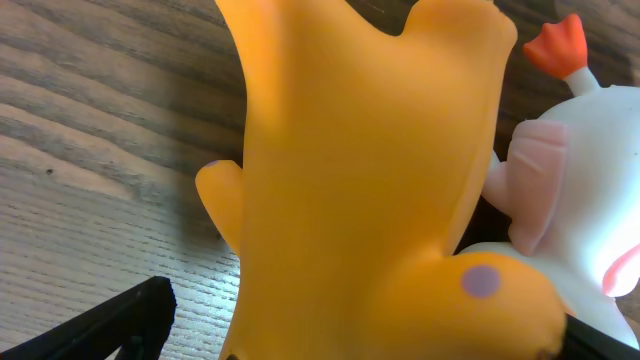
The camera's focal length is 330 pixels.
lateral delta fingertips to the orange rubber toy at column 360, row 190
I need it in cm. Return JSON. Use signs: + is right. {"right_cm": 1.0}
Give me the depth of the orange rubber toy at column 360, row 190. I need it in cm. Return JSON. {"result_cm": 7.4}
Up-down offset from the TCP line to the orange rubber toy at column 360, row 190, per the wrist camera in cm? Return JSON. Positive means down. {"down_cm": -3.8}
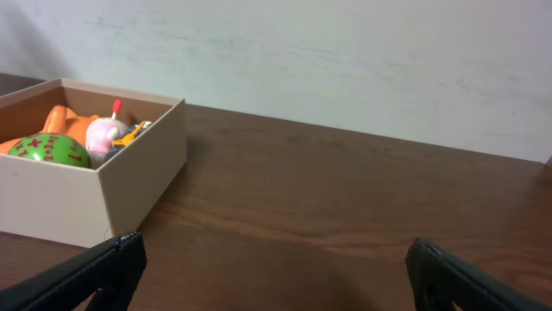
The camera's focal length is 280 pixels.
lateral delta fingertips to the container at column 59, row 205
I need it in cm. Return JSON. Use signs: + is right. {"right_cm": -19.7}
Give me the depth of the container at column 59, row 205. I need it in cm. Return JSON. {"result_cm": 25.5}
